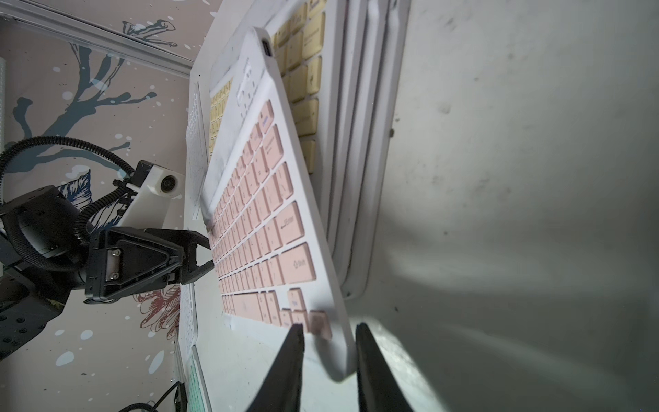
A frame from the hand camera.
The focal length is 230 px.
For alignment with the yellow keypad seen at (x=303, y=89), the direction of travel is left.
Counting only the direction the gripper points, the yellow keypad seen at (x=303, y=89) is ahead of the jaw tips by 6 centimetres.
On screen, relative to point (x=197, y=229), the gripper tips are lower.
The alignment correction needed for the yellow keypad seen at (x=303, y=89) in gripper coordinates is 1 centimetre left and 8 centimetres up.
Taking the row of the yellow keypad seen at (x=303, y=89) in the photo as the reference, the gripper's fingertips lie below it.
